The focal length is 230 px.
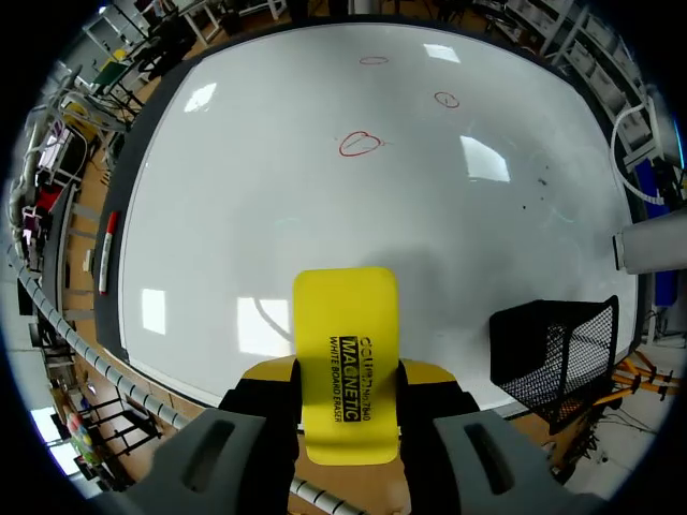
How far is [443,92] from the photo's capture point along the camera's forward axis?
19.6cm

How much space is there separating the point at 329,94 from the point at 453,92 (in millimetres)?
150

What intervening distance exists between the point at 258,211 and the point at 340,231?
80 mm

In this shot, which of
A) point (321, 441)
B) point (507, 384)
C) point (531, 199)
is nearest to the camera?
point (321, 441)

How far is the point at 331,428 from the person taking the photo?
8.4 centimetres

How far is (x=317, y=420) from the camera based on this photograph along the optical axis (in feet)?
0.278

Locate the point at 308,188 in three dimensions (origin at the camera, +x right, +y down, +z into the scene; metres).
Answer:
(-0.036, -0.066, 0.192)

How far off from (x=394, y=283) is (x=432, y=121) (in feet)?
0.634

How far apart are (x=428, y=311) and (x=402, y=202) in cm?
9.4

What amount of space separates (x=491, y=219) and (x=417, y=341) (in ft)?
0.423

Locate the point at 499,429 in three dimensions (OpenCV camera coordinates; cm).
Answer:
(4.5, 5.0, 4.2)

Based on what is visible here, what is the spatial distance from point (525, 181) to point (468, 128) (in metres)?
0.085

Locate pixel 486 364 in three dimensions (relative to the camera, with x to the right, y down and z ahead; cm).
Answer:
(12.5, 9.2, 16.3)

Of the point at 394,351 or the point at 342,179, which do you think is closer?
the point at 394,351

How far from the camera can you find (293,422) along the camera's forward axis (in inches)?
2.36

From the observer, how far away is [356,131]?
195mm

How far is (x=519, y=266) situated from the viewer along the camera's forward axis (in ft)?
0.557

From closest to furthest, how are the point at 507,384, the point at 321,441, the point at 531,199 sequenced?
1. the point at 321,441
2. the point at 507,384
3. the point at 531,199

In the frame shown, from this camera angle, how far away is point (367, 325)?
0.094 meters

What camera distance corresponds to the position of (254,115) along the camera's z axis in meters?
0.209

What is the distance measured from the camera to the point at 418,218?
0.182 metres

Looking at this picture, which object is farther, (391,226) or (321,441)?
(391,226)
